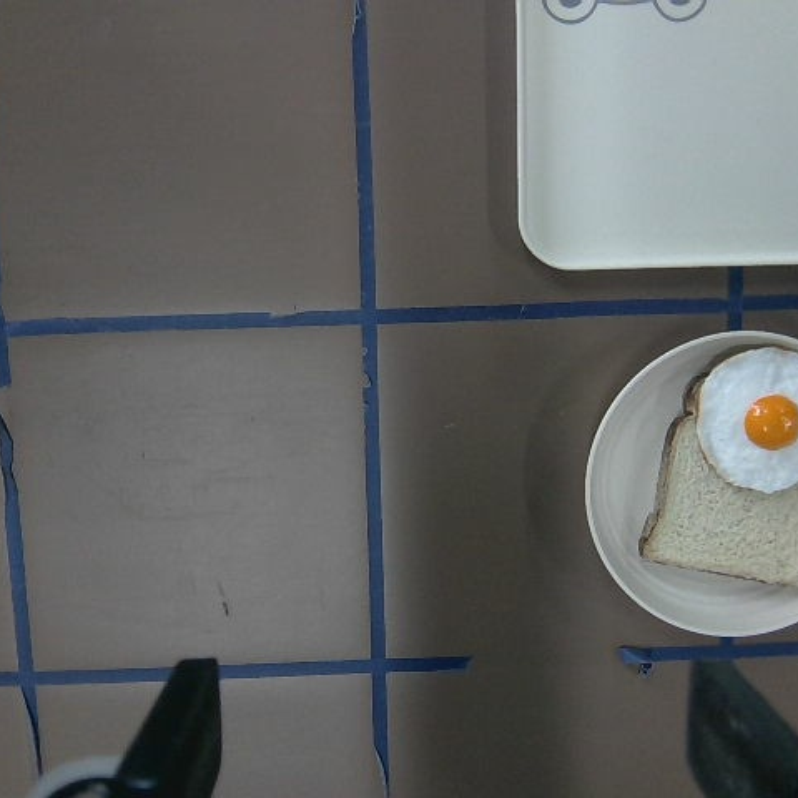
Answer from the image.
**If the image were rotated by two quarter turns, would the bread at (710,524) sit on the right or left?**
left

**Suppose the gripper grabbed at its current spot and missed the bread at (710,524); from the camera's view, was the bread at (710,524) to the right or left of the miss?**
right

